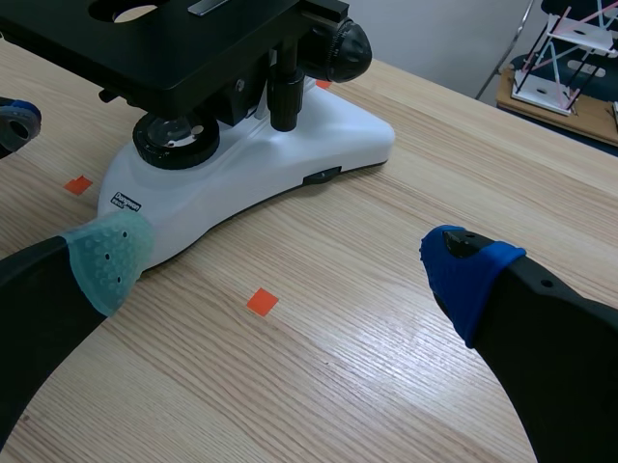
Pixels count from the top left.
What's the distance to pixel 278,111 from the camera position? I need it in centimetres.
31.1
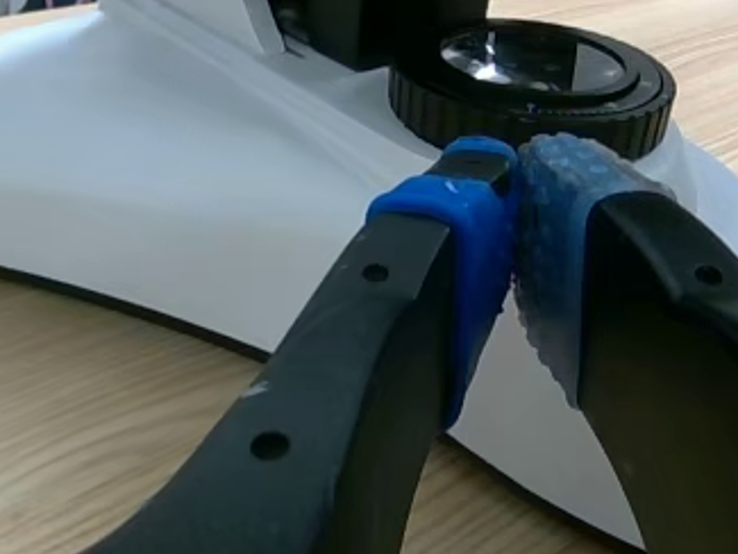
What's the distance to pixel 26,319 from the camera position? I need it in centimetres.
25.3
